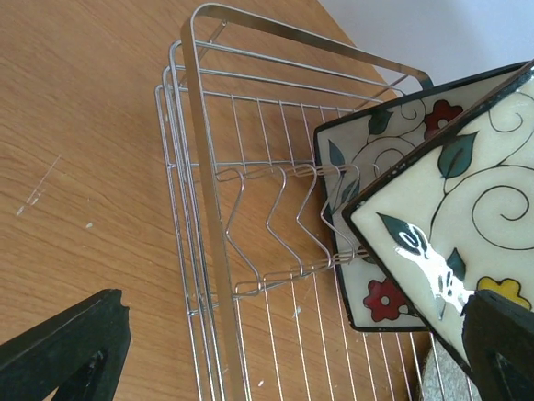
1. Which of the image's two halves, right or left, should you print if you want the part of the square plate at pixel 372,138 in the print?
right
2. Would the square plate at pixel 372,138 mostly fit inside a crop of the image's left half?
no
